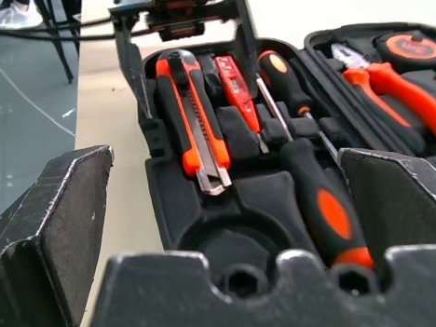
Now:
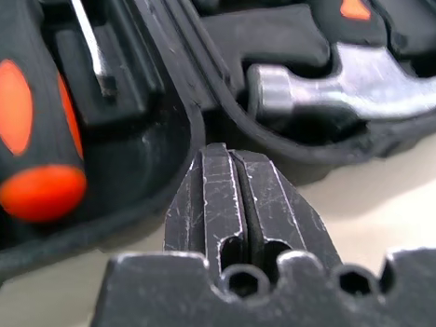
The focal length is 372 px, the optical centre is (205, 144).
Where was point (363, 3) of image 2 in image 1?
out of view
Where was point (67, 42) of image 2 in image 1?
[331, 174]
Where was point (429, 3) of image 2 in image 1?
out of view
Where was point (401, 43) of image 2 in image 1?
out of view
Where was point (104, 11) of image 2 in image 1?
hidden
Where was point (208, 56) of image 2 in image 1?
hidden
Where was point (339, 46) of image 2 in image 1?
out of view
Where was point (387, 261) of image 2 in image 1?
on the gripper
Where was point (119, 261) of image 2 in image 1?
on the gripper
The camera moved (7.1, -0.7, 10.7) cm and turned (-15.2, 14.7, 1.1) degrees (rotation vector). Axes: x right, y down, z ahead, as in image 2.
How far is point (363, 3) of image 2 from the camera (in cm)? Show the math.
Match in image 1: out of view, so can't triangulate
Depth by eye ≈ 17.0 cm
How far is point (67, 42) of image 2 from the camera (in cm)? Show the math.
Match in image 1: (331, 174)
Lens distortion: small
With the camera's turn undone = (331, 174) rotated by (15.2, -14.7, -1.1) degrees = (231, 73)
Parallax in x = 231 − 67 = 164 px
Pixels from centre = 231 − 205 = 26 px
Depth = (focal length × move right − pixels from centre × move ahead) / parallax = (372 × 7.1 − 26 × 10.7) / 164 = (2641.2 − 278.2) / 164 = 2363 / 164 = 14.4 cm
